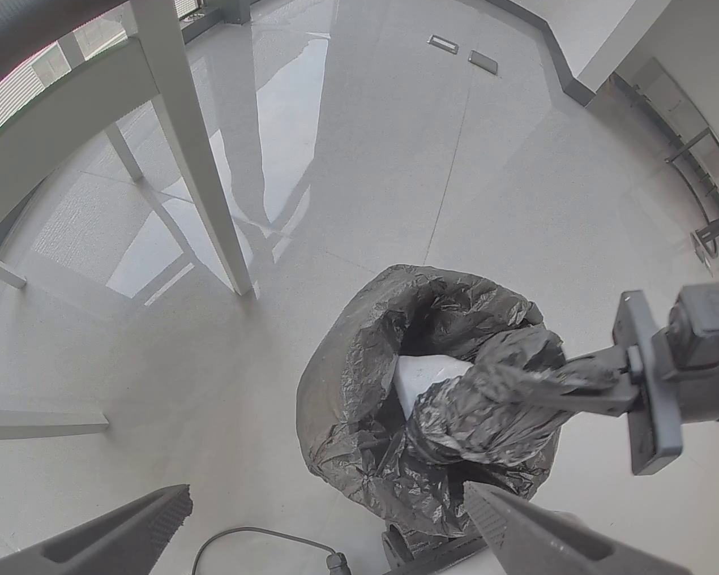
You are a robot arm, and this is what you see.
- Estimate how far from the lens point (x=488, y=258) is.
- Approximately 23.9 inches
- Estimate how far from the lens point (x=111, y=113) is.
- Approximately 4.8 inches
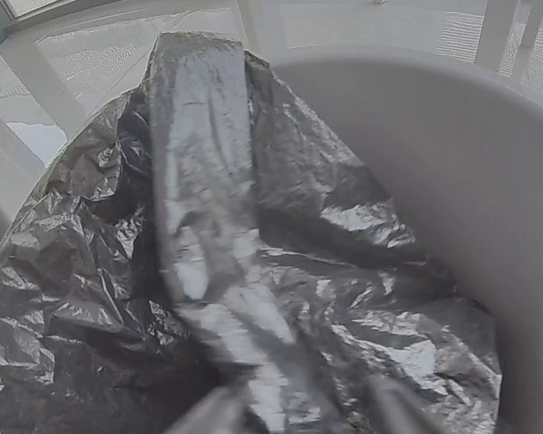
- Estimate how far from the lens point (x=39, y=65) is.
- Approximately 35.0 inches
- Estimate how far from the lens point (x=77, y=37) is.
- Approximately 36.3 inches
